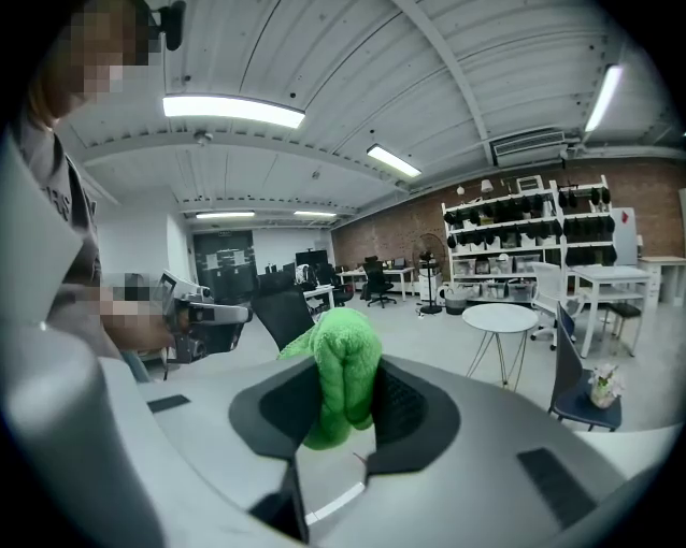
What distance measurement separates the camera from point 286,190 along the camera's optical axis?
3.304 m

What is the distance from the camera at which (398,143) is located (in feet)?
6.927

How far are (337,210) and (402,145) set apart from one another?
2.864 metres

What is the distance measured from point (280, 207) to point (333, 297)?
2.601m

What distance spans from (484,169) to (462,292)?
260.6cm

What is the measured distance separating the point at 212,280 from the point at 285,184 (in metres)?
3.668

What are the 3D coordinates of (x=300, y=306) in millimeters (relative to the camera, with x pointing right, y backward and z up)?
(-384, -1434, -297)

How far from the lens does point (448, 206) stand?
3.141 m

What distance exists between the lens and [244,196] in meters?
3.094

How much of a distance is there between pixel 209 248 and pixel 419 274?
5886 millimetres

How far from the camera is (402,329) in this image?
237.9 cm

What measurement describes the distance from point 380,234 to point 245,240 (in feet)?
13.986

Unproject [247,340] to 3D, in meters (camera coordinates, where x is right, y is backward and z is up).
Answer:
(-1.760, -2.651, -1.216)

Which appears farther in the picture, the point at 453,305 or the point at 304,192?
the point at 304,192

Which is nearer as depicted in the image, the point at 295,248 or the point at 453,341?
the point at 453,341

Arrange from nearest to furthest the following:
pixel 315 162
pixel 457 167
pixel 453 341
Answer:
pixel 453 341, pixel 315 162, pixel 457 167

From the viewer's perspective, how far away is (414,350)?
1.777 metres

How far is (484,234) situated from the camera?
2258mm

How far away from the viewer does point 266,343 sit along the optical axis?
2.502 meters

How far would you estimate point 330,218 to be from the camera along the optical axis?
5407mm

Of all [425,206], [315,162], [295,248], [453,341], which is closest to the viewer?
[453,341]

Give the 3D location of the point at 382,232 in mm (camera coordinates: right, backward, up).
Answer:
(1180, -4748, 1251)

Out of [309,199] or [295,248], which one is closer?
[309,199]
